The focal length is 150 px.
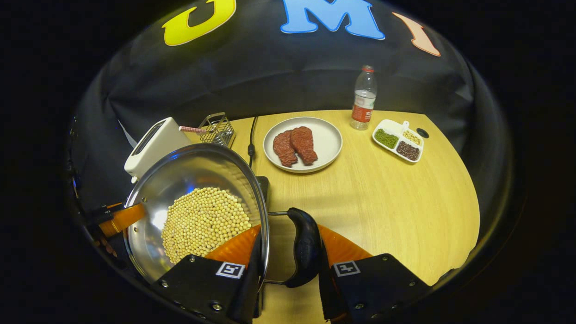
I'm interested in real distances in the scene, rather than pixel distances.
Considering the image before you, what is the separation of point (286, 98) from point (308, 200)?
387mm

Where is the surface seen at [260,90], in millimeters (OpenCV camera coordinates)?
(-90, -271, 438)

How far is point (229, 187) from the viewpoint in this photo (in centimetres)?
20.0

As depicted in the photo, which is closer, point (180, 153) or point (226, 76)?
point (180, 153)

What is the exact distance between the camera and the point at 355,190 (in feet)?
0.947

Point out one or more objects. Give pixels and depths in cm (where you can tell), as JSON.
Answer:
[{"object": "pot", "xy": [173, 181], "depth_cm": 19.9}, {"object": "cable", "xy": [251, 134]}, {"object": "water bottle", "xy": [363, 97]}]

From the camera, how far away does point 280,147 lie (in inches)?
14.81

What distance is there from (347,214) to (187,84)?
0.626 m

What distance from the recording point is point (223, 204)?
0.192m

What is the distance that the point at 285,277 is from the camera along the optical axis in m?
0.187

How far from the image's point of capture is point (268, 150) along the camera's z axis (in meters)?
0.377

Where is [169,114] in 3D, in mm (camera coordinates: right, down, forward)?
(-474, -223, 418)

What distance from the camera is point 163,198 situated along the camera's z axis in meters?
0.187

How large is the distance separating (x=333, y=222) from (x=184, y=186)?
0.284 meters

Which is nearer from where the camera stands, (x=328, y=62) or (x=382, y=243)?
(x=382, y=243)

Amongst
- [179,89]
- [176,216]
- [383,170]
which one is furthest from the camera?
[179,89]

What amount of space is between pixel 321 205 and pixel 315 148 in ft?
0.566

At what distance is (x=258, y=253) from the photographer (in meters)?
0.085
